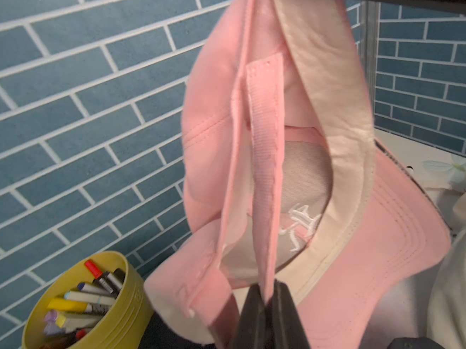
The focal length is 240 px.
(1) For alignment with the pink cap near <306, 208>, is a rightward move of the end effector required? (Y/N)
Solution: Y
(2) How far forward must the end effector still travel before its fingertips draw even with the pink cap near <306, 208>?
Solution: 5.8 centimeters along the approach axis.
